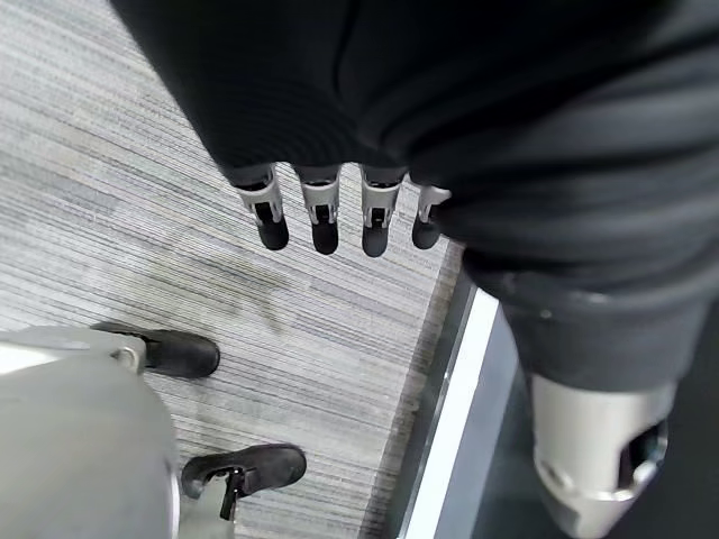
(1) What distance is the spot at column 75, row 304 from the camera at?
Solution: ~480 millimetres
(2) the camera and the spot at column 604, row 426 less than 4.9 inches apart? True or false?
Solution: true
